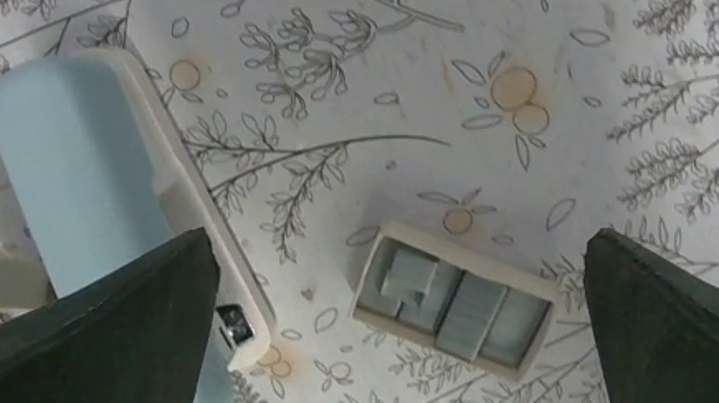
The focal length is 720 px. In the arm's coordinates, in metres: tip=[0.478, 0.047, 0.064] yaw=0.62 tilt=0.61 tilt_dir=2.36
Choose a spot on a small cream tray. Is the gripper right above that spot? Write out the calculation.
Small cream tray: at (457, 308)
Spot straight below the gripper: (424, 164)
Offset right in the picture ≈ 0.011 m
Offset up in the picture ≈ -0.040 m
Picture right, in the arm's axes = (cos(yaw), sin(yaw)) = (cos(0.62), sin(0.62)) = (0.814, 0.581)
Picture up, in the arm's axes = (-sin(yaw), cos(yaw)) = (-0.581, 0.814)
Move = offset right × picture right + offset up × picture up = 0.011 × (0.814, 0.581) + (-0.040) × (-0.581, 0.814) = (0.032, -0.026) m
Goal = tip + move = (0.478, 0.047) + (0.032, -0.026) = (0.510, 0.021) m
Length of the move = √(0.032² + (-0.026)²) = 0.041 m
Lined up (within 0.02 m)? 0.041 ≥ 0.02, so no
